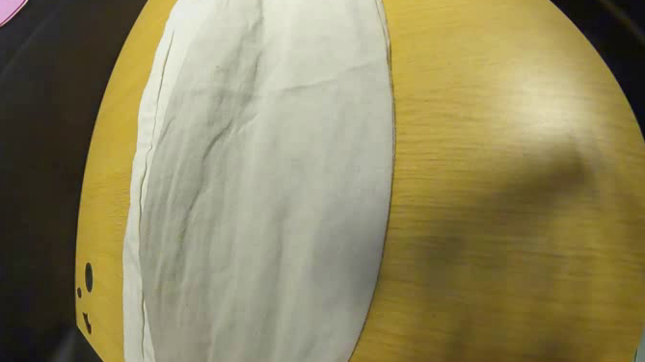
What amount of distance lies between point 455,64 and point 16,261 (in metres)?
0.678

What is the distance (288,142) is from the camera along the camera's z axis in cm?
17.5

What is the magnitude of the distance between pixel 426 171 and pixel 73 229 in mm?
671

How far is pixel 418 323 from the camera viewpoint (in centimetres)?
11.5

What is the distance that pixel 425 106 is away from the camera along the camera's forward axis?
0.454 feet

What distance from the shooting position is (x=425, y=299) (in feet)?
0.384

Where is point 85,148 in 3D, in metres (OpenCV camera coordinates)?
(-0.494, -0.112, 0.522)

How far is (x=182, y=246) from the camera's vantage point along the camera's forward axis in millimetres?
201

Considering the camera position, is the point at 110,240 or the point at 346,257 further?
the point at 110,240

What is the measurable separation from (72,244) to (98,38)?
22.13 inches

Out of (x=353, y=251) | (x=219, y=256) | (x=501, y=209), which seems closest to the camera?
(x=501, y=209)

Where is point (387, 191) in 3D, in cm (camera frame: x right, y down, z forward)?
(3.0, 0.4, 14.0)

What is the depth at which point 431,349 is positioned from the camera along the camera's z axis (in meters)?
0.108

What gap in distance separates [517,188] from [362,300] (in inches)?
3.54

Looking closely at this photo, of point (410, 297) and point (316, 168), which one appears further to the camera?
point (316, 168)

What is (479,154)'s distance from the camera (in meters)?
0.120

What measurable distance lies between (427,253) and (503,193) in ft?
0.145

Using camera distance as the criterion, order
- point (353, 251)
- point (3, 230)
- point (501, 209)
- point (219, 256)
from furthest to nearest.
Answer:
point (3, 230) → point (219, 256) → point (353, 251) → point (501, 209)

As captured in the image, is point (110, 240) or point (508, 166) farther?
point (110, 240)

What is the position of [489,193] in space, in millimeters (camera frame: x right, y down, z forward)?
(69, 2, 115)

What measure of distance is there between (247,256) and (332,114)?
10.4 centimetres

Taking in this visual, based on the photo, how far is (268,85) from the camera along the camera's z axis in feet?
0.648

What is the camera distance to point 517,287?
98 mm
